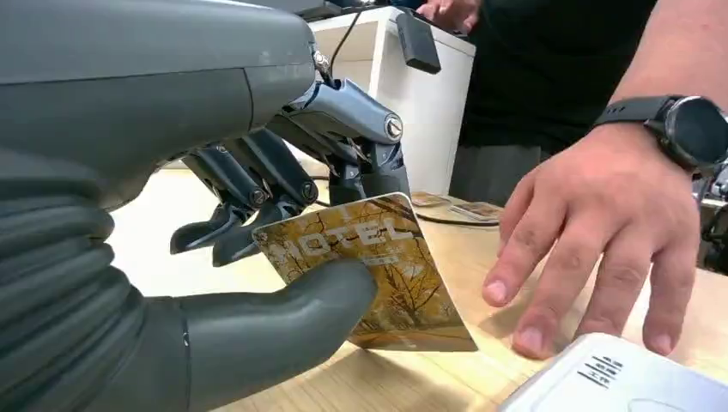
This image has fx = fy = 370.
### What's the distance from my viewpoint to the spot at pixel <461, 184>?
a: 724 millimetres
b: 480 millimetres
c: 318 millimetres
a

### What's the distance from my viewpoint to the spot at pixel <482, 148>?
a: 1279 millimetres
b: 691 millimetres
c: 2367 millimetres
d: 374 millimetres
b

### How much distance lies between the spot at pixel <461, 184> and the spot at pixel <482, 148>, point to point?
a: 48 millimetres
b: 79 millimetres
b

